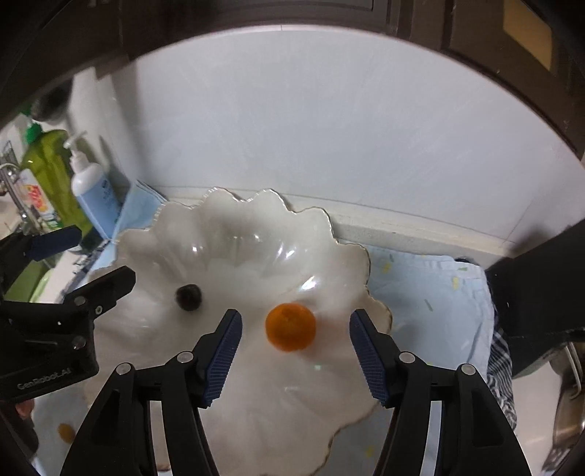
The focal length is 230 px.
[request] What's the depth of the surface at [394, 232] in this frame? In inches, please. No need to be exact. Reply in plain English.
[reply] From the lens, the surface at [394, 232] is about 10 in away.
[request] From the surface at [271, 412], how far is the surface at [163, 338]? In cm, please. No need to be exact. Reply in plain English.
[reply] Straight-line distance, the surface at [271, 412] to the surface at [163, 338]: 13 cm.
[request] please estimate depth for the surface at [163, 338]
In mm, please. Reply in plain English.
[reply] The surface at [163, 338] appears at a camera distance of 191 mm.
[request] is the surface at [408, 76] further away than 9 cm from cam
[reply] yes
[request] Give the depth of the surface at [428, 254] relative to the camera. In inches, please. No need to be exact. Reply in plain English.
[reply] Along the camera's viewing axis, the surface at [428, 254] is 10 in out.
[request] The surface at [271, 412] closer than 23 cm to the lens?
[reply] yes
